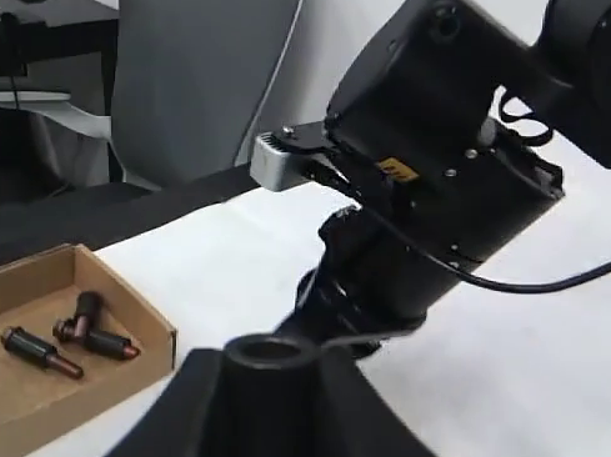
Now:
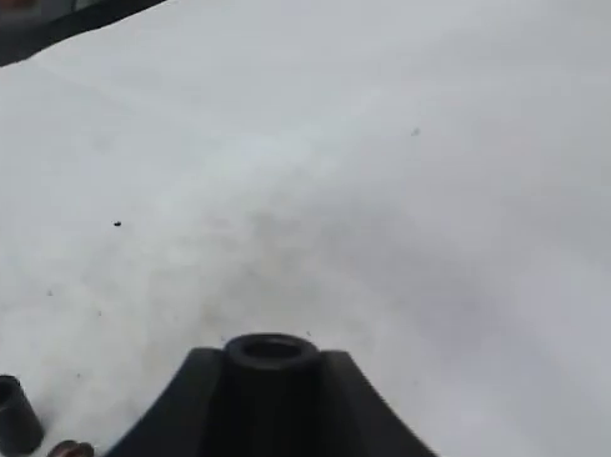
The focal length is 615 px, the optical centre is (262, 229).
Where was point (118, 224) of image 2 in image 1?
hidden
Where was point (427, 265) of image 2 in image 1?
[515, 436]
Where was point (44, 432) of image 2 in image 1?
out of view
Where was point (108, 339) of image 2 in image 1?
hidden
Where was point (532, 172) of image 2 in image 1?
[606, 375]
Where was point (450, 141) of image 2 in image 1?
[542, 334]
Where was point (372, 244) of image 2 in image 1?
[474, 410]
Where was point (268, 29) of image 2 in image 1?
hidden
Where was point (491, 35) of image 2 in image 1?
[586, 241]
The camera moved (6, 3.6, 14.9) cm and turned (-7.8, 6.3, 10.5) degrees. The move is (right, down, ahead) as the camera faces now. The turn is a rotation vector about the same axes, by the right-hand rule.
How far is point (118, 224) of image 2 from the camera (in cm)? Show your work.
Same point in image 1: hidden, so can't triangulate
Estimated depth ≈ 36.4 cm
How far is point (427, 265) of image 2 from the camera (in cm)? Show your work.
Same point in image 1: (515, 436)
Lens distortion: small
With the camera's turn undone = (515, 436) rotated by (7.8, -6.3, -10.5) degrees = (456, 301)
Shift in y = 301 − 265 = 36 px
Pixels from centre = 301 − 229 = 72 px
Depth = (focal length × move down − pixels from centre × move ahead) / shift = (615 × 3.6 − 72 × 14.9) / 36 = (2214 − 1072.8) / 36 = 1141.2 / 36 = 31.7 cm
